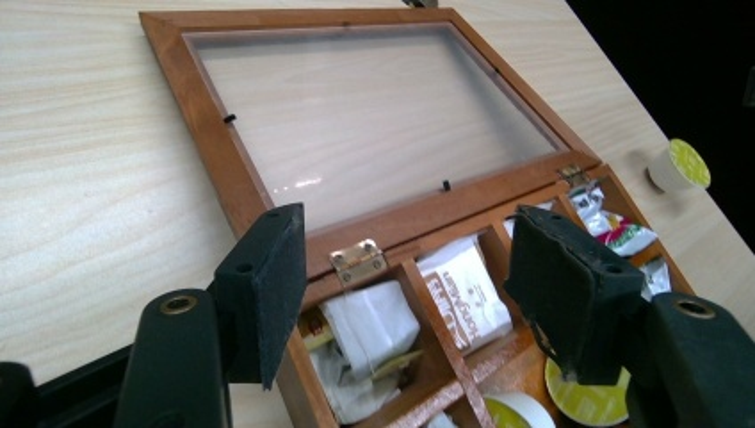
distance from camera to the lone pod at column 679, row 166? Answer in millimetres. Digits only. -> 367
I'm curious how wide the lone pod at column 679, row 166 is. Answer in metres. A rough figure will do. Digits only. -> 0.05
